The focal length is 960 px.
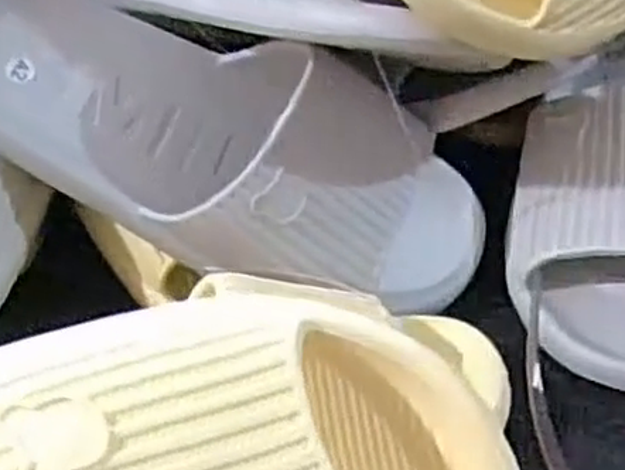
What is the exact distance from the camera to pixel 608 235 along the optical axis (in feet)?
1.379

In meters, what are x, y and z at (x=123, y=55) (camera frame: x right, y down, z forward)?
(-0.087, -0.083, 0.438)

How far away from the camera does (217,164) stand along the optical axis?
436 millimetres

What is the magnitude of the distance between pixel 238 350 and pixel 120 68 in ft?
0.819

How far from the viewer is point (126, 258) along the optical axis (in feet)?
1.468

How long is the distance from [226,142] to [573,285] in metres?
0.170

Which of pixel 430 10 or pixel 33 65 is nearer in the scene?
pixel 430 10

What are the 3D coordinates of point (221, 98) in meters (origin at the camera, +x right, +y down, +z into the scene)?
(-0.043, -0.064, 0.444)

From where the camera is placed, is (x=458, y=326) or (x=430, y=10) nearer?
(x=430, y=10)

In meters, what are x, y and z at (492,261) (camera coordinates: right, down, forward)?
(0.087, 0.013, 0.468)

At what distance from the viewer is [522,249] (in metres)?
0.445

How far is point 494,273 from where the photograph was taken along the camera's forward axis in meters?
0.464

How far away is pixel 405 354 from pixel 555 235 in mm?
207

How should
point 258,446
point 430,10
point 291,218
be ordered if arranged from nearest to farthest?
1. point 258,446
2. point 430,10
3. point 291,218

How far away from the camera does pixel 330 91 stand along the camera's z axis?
0.409 meters

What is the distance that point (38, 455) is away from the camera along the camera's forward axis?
194mm

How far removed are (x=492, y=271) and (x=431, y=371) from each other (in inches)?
8.94

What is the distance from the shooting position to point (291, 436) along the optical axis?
0.213 m

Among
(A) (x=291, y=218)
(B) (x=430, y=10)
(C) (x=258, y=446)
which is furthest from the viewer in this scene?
(A) (x=291, y=218)

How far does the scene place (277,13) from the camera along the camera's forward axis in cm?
39.9

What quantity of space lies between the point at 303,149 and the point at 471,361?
113 mm

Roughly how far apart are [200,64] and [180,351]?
0.251 m

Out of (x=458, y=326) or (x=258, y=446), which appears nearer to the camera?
(x=258, y=446)
